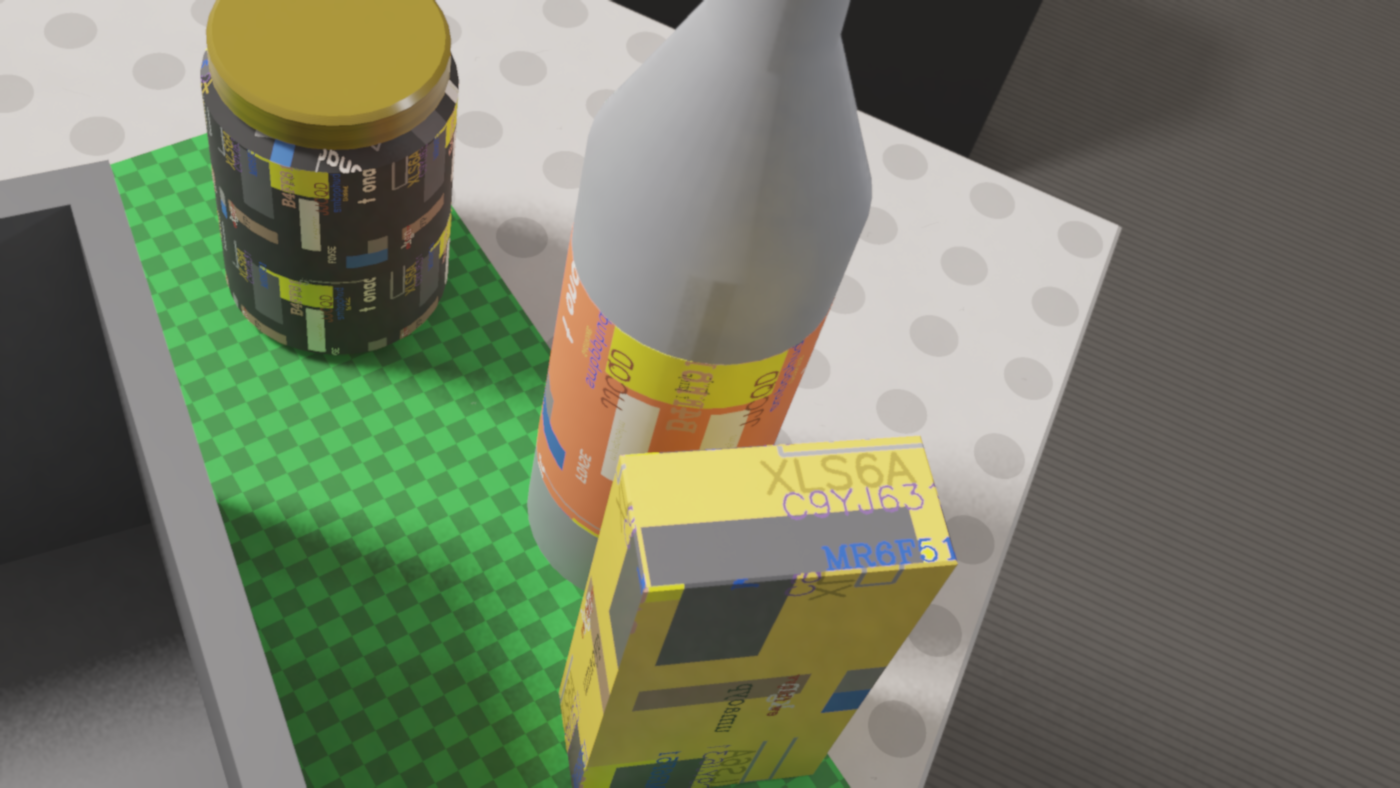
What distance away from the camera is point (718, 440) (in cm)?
44.9

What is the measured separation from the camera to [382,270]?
530 mm

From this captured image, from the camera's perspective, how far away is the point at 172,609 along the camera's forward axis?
50.4 centimetres

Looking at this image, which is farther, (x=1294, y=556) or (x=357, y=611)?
(x=1294, y=556)

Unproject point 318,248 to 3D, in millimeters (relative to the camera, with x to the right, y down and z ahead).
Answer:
(-126, -48, 512)

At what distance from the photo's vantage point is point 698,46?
0.360m

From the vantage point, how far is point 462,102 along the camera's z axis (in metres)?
0.648

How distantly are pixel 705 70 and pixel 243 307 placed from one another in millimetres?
266

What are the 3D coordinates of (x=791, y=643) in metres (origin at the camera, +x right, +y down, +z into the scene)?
(0.024, 0.066, 0.411)

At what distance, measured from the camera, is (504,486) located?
553mm

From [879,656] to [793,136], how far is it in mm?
152

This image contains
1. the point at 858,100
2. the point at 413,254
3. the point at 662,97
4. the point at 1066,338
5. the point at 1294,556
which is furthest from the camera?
the point at 858,100

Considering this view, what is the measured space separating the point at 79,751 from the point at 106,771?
0.011 metres

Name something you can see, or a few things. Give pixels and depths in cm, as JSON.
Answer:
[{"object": "box", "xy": [746, 608], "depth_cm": 38.6}]

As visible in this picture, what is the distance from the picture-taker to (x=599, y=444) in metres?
0.461

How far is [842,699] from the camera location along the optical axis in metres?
0.456

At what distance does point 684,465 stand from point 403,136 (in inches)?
6.60

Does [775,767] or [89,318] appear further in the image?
[775,767]
